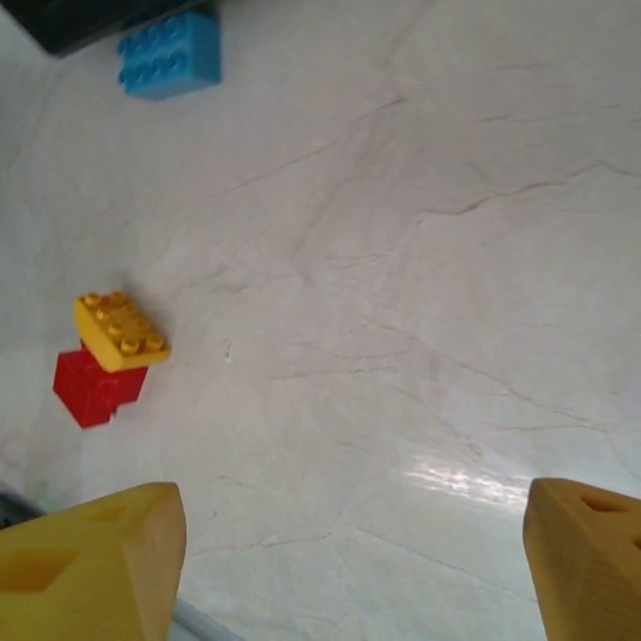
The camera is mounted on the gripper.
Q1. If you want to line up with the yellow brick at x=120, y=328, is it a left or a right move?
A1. left

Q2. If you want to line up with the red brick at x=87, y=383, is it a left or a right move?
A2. left

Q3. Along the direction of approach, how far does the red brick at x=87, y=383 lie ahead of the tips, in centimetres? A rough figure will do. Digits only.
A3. 23

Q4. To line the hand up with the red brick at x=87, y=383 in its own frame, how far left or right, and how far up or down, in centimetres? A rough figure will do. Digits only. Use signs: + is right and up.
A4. (-17, -14)

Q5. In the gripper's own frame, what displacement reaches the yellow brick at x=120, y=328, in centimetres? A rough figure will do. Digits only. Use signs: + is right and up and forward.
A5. (-14, -9, 22)

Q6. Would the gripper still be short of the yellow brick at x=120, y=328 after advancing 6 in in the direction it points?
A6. Yes.

